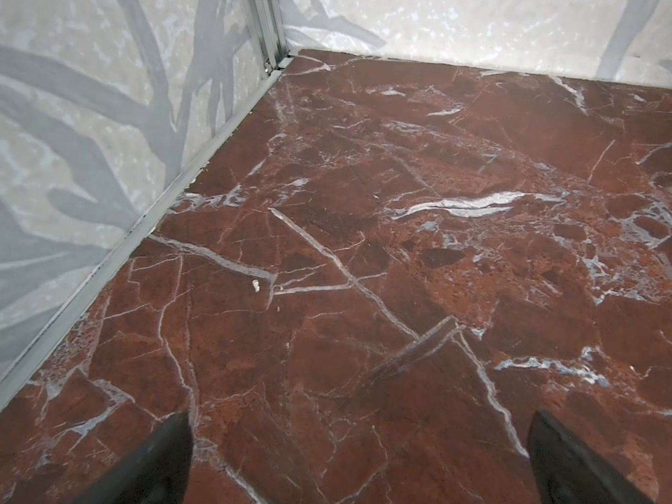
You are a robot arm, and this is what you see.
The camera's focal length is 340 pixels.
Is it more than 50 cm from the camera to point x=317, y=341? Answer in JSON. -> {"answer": false}
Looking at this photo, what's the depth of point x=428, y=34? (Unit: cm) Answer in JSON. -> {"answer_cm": 37.6}
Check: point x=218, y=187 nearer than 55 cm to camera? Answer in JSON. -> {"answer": true}
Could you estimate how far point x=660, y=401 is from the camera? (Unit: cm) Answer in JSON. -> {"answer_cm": 15.8}
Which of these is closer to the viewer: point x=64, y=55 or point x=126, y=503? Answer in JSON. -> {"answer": "point x=126, y=503"}
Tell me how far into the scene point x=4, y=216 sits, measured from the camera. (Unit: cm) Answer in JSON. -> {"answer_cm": 24.5}
